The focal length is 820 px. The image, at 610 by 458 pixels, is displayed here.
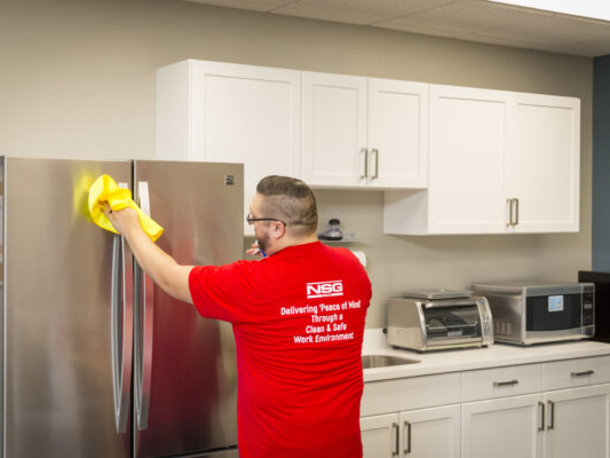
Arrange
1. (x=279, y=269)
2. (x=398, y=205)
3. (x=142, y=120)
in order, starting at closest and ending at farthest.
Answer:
(x=279, y=269) → (x=142, y=120) → (x=398, y=205)

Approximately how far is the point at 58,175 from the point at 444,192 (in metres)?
2.17

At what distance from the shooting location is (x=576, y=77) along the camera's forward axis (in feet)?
16.6

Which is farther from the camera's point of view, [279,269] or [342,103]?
[342,103]

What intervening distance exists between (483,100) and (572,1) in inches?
24.7

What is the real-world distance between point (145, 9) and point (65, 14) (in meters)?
0.36

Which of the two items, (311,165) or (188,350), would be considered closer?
(188,350)

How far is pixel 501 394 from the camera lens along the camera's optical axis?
393 cm

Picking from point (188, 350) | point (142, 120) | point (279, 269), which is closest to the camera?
point (279, 269)

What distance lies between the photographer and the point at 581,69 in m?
5.09

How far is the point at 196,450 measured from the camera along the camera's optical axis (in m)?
2.79

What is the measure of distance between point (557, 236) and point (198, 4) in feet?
8.71

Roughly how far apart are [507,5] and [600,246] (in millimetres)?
1970

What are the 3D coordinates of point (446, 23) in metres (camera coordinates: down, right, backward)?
(-1.05, 0.72, -4.17)

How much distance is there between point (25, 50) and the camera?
3.30m

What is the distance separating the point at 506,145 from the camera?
4304 millimetres

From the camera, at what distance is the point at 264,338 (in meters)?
2.30

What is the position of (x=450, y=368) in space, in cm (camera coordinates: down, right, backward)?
(64, 66, -374)

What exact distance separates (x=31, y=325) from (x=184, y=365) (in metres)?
0.54

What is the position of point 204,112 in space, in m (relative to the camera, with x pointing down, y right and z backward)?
(-0.48, -0.42, -3.36)

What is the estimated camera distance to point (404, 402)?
363 cm

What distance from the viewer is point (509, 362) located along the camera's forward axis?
3.93 meters
